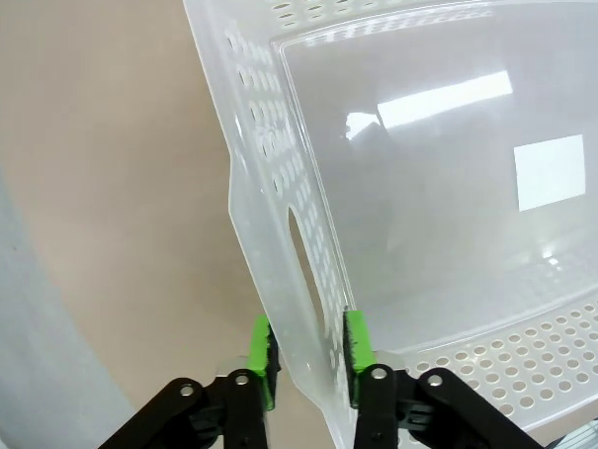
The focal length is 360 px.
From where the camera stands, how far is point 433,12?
14.1 centimetres

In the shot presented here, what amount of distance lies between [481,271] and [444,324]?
39 mm

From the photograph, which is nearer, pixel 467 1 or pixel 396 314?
pixel 467 1

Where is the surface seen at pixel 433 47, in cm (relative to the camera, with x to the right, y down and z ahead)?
(6.3, -8.3, 14.7)

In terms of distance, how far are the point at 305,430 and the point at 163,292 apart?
143mm

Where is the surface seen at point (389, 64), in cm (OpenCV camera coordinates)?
(4.2, -7.4, 15.2)

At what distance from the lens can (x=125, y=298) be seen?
8.21 inches

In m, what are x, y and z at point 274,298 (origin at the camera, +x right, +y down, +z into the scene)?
(-0.008, 0.023, 0.112)

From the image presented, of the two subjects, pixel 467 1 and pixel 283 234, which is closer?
pixel 283 234

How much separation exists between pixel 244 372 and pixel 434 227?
0.118m

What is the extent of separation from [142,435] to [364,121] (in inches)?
6.07

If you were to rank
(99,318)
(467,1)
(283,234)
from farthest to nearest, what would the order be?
1. (99,318)
2. (467,1)
3. (283,234)

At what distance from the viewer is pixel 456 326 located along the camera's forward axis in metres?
0.194

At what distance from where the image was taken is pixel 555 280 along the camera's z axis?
0.589ft

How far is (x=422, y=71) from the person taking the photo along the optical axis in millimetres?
152

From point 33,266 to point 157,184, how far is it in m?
0.133

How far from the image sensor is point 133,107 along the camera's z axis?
0.168 m

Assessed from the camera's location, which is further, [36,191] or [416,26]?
[36,191]

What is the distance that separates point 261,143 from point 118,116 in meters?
0.111

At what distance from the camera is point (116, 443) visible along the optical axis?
80 millimetres

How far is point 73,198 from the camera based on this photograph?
0.189m

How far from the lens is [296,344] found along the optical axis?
11.8 centimetres

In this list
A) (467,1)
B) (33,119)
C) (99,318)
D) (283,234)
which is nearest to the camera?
(283,234)
